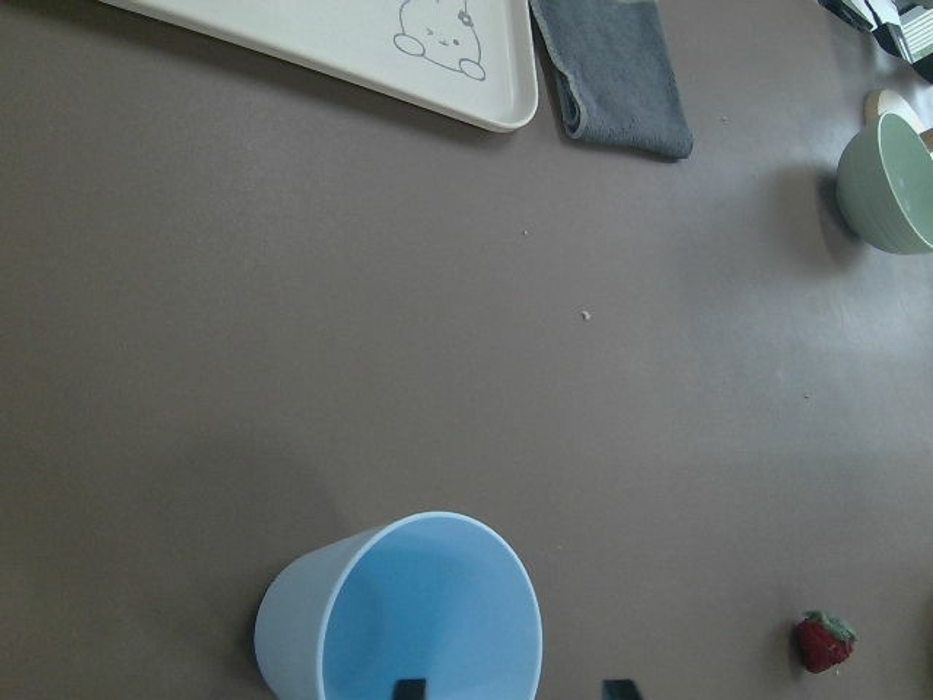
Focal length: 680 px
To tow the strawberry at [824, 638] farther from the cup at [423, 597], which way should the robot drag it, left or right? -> right
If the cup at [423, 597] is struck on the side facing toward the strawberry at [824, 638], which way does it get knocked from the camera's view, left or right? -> left
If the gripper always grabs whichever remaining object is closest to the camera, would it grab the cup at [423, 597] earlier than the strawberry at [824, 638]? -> yes
